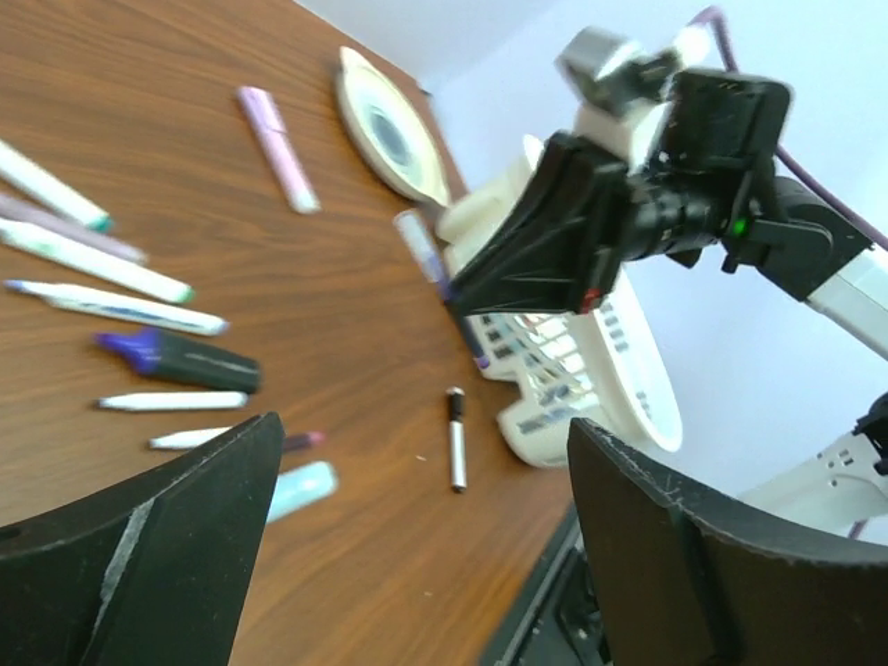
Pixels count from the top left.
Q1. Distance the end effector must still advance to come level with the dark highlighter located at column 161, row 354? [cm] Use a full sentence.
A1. The fingertips would come level with the dark highlighter located at column 161, row 354 after a forward move of 10.6 centimetres.

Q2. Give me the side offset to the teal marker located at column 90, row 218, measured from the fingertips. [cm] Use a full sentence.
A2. The side-to-side move that centers the gripper on the teal marker located at column 90, row 218 is 18.9 centimetres to the left.

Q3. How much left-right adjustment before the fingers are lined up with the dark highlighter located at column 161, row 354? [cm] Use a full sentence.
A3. The left/right gap between the gripper fingers and the dark highlighter located at column 161, row 354 measures 14.7 centimetres to the left.

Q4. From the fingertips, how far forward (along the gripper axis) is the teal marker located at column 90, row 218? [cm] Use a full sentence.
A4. Ignoring sideways offset, the teal marker located at column 90, row 218 is ahead of the fingertips along the tool axis by 16.5 centimetres.

